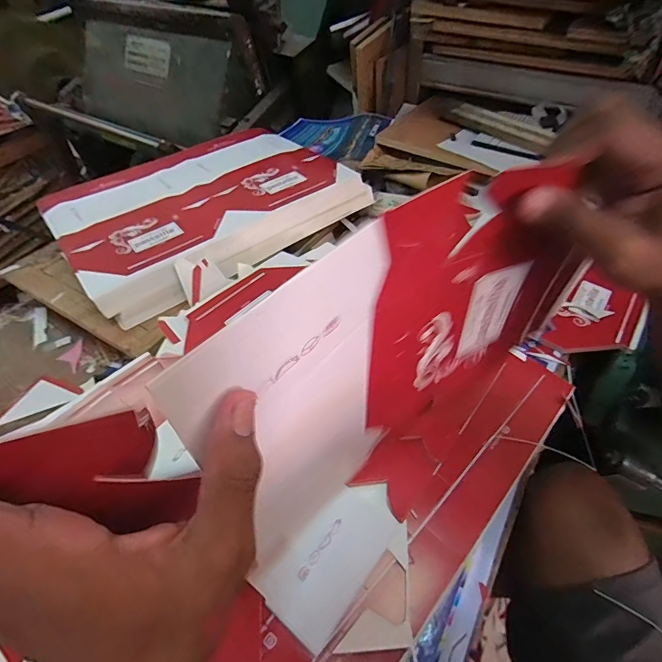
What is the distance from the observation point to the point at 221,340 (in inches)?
6.88

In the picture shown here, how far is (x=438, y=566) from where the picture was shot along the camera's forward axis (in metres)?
0.45

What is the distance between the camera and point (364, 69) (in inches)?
40.34

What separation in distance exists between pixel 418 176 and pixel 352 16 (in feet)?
2.21

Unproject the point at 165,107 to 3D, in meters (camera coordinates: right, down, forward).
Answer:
(-0.533, -0.719, 1.321)

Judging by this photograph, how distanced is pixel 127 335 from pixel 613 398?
0.82 m

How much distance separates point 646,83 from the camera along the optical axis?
32.15 inches

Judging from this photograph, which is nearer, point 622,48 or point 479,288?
point 479,288

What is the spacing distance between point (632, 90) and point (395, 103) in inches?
21.09

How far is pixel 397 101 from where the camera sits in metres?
1.12

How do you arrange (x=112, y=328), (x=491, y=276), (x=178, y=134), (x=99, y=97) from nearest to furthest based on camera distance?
1. (x=491, y=276)
2. (x=112, y=328)
3. (x=178, y=134)
4. (x=99, y=97)

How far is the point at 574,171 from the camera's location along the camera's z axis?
0.23m

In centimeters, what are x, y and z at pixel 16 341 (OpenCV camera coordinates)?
(-57.0, 1.9, 74.4)

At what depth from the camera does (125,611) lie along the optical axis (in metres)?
0.14

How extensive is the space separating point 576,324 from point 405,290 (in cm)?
52.0

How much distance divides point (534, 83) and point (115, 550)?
1.15 meters

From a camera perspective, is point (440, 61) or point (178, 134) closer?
point (440, 61)

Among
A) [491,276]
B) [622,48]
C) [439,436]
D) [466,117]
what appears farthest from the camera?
[466,117]

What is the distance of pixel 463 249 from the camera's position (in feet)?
0.86

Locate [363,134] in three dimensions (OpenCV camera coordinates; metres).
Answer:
(0.083, -0.508, 1.064)

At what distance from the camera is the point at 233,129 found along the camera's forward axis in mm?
1217

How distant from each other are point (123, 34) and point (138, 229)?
3.461 ft

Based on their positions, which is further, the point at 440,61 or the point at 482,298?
the point at 440,61
